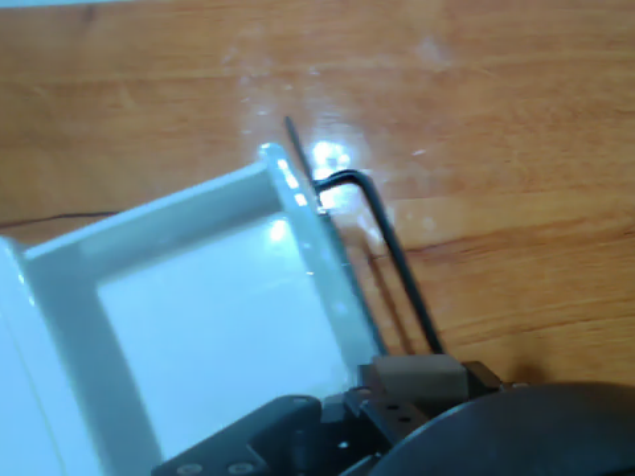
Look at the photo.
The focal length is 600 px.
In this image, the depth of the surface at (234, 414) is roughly 0.35 m.
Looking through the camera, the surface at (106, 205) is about 0.47 m away.
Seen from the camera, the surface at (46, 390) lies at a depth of 0.26 m.
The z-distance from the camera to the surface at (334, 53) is 0.47 m.
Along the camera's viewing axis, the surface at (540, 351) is 0.45 m out.
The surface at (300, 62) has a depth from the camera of 0.47 m.
